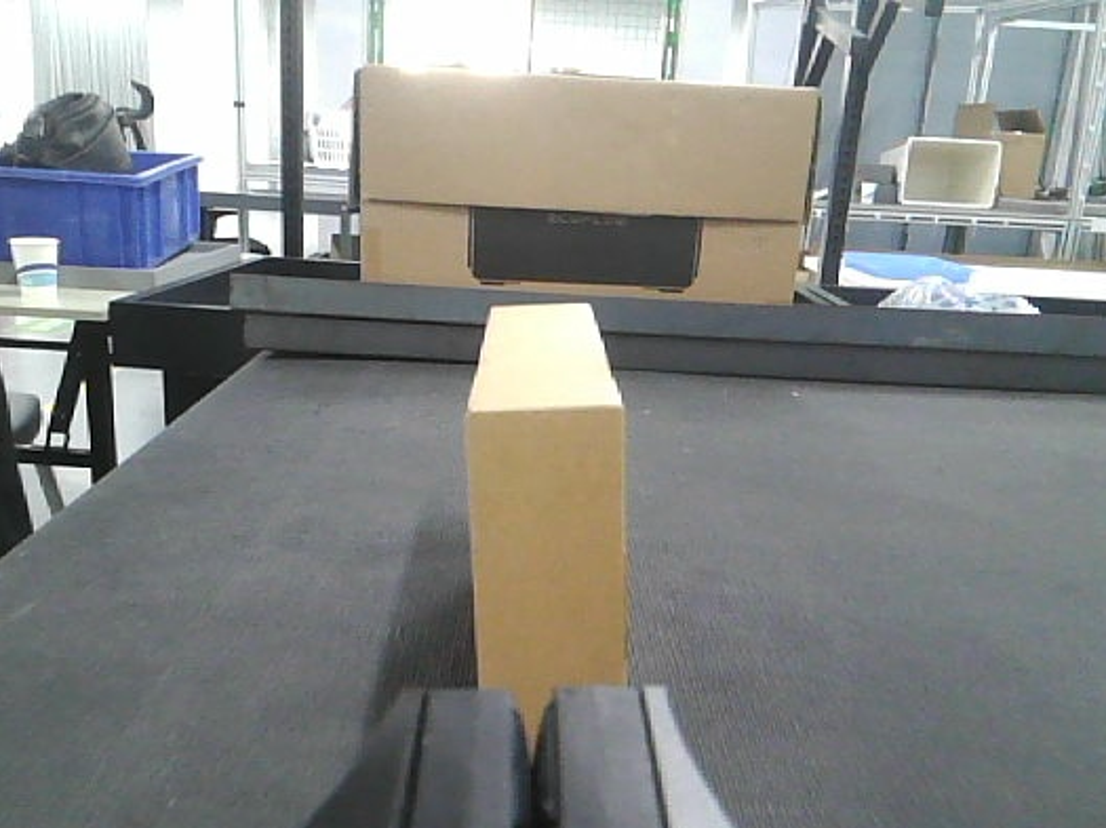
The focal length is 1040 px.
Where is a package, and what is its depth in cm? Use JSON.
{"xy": [546, 508], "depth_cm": 34.4}
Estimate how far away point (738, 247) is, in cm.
110.2
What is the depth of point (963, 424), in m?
0.96
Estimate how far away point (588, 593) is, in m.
0.35
